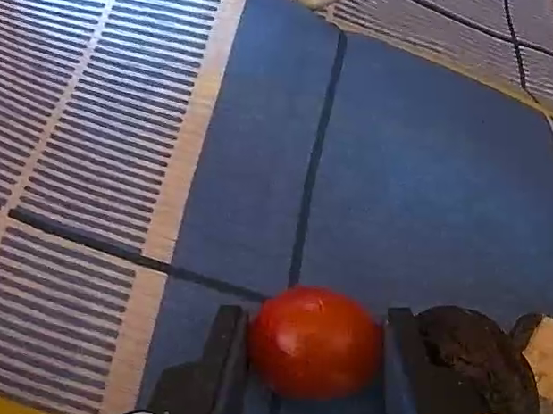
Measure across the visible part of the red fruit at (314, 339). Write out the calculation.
Real span ~ 2.6 cm
Edge pixels: (314, 287), (314, 399)
Apparent span = 399 - 287 = 112 px
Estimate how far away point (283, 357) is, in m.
0.115
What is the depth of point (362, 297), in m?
0.148
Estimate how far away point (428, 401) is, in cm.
8.6
